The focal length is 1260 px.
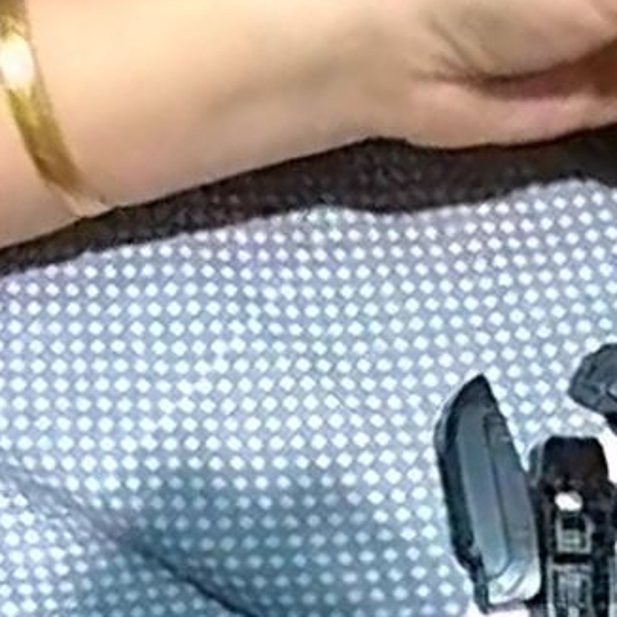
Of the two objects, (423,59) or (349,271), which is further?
(349,271)

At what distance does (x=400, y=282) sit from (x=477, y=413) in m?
0.04

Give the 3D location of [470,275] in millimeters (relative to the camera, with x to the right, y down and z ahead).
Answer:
(42, -9, 329)

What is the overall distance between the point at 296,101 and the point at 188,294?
0.08 meters

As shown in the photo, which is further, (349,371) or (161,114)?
(349,371)

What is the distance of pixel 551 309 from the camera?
325 mm

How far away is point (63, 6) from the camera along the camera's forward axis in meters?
0.27

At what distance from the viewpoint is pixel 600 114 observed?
281 millimetres

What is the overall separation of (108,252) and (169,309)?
0.02m

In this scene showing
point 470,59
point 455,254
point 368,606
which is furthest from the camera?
point 455,254

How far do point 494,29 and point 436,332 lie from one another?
0.10m

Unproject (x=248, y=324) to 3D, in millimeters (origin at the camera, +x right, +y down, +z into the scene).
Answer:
(-15, 4, 326)

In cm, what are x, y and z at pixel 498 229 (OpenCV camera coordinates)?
(5.0, -2.1, 33.4)

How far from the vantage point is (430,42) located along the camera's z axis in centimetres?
24.9

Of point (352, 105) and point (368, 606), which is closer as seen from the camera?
point (352, 105)

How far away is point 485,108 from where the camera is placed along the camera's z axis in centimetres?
27.0

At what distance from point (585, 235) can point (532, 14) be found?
0.344ft

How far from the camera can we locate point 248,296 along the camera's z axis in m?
0.33

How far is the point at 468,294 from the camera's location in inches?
12.88

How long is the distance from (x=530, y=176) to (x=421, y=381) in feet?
0.21

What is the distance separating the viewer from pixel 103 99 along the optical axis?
10.41 inches

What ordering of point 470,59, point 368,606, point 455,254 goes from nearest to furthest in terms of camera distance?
point 470,59
point 368,606
point 455,254

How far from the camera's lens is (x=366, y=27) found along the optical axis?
0.818 feet
